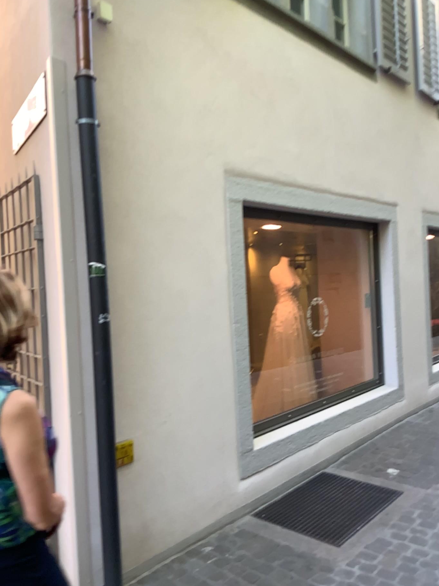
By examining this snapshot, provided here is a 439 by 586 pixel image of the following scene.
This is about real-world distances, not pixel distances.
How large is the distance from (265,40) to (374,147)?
169 centimetres

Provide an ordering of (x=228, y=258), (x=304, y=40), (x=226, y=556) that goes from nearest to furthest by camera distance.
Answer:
(x=226, y=556) < (x=228, y=258) < (x=304, y=40)

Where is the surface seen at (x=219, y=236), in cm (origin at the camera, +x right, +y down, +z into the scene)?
(0, -36, 326)

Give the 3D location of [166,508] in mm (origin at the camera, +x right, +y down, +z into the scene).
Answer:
(-297, 1194, 2851)

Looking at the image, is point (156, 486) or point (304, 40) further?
point (304, 40)

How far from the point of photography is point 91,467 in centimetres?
246

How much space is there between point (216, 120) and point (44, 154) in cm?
123

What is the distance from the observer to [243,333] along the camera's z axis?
134 inches

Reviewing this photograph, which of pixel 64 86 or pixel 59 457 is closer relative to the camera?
pixel 64 86

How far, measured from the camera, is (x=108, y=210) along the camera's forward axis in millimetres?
2625

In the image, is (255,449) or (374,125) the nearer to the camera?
(255,449)

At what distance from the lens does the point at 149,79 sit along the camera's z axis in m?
2.82

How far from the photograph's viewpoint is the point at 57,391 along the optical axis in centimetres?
261

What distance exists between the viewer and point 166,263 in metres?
2.89

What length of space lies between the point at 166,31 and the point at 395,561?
3.17 metres

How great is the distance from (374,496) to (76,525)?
203 cm

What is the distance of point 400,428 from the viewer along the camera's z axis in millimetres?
4872

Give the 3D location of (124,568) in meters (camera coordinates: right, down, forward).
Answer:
(-0.48, 1.40, 2.62)

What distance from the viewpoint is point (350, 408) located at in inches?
177

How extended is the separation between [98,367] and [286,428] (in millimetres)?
1953

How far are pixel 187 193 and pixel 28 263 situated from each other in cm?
106

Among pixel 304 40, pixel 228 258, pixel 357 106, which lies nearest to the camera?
pixel 228 258

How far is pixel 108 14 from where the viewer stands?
262cm
